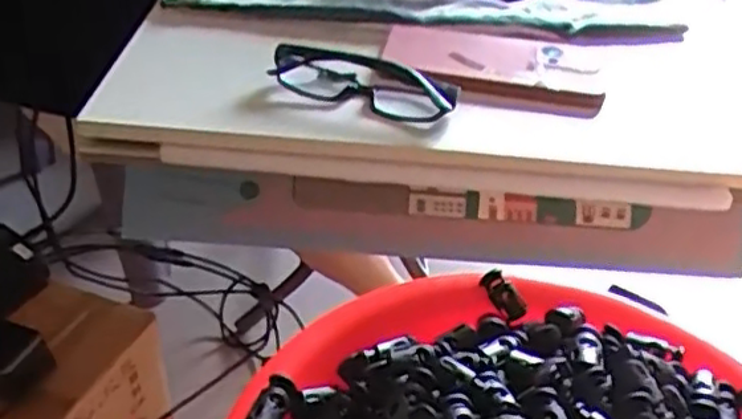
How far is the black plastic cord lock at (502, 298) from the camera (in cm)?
39.0
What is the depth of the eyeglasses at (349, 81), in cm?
56.2
